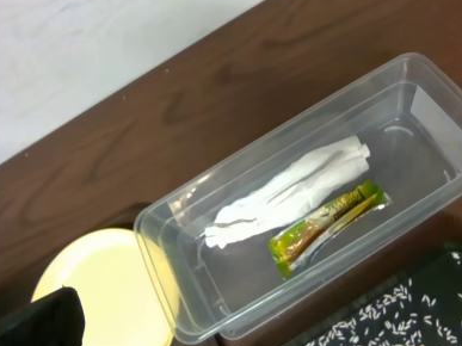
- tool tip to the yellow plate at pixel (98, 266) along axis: 12 inches
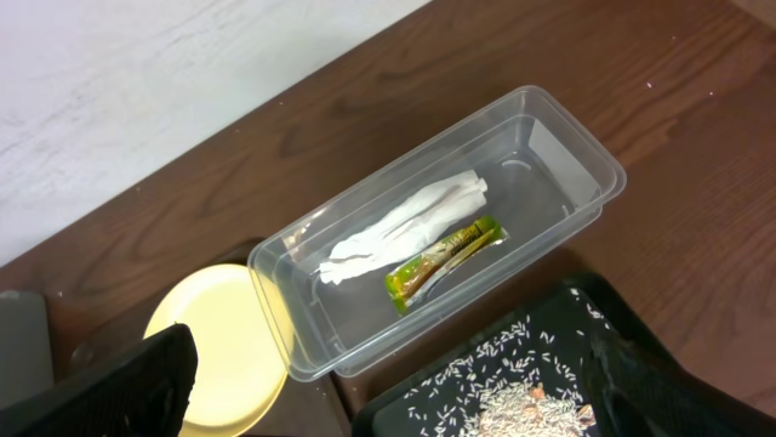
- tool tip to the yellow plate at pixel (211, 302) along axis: 12 inches
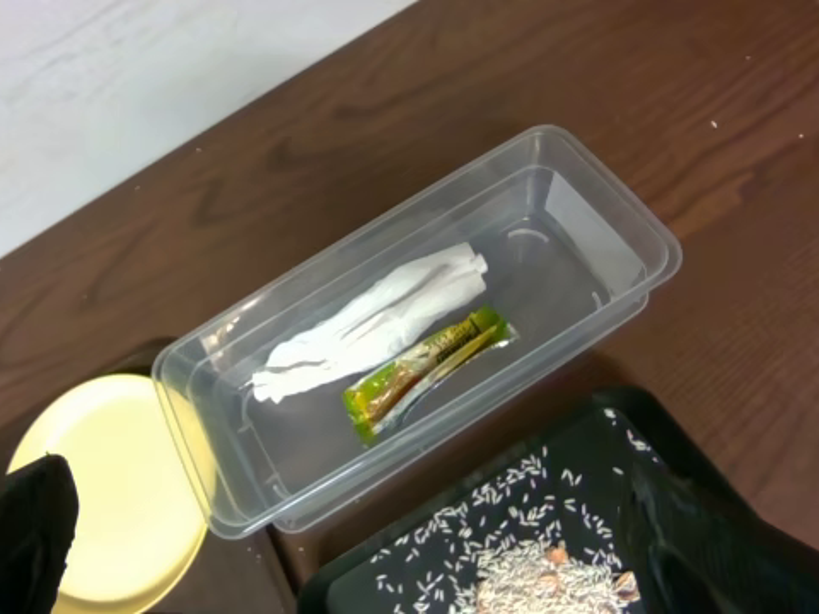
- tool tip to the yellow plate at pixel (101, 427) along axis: 12 inches
